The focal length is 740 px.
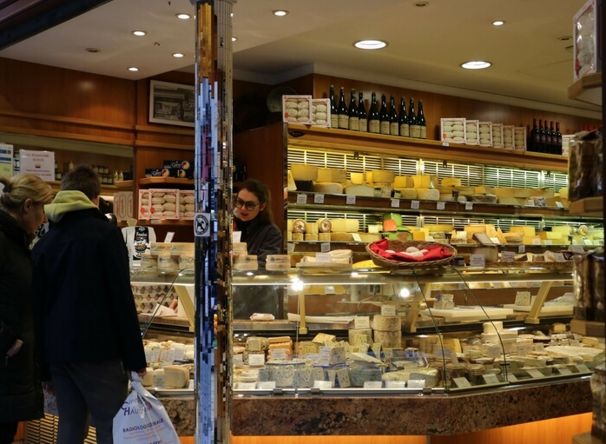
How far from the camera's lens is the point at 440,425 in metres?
3.65

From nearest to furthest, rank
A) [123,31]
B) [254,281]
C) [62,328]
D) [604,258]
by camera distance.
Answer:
1. [604,258]
2. [62,328]
3. [254,281]
4. [123,31]

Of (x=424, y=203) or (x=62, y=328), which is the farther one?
(x=424, y=203)

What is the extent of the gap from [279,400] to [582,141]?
207 cm

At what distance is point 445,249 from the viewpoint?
4021 mm

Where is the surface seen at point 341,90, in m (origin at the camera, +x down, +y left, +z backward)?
(-1.37, -0.40, -7.78)

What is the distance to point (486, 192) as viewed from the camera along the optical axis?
8798 millimetres

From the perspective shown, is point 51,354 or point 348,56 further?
point 348,56

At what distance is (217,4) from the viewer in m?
3.86

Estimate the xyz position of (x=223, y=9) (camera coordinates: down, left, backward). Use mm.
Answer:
(-1099, 412, -3871)

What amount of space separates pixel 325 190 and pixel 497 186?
3.00m

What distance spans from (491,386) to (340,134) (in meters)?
4.15

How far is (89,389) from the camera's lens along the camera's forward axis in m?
3.30

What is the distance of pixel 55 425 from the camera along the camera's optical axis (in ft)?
15.8

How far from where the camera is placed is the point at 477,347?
415cm

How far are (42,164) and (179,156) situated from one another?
146cm

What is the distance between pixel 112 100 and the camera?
675 centimetres

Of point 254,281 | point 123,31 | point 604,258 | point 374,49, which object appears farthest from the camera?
point 374,49

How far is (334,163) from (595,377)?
5805 mm

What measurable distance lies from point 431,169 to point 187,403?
565cm

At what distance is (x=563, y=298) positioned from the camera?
16.7ft

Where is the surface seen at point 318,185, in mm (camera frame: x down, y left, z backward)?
(-361, -150, -7371)
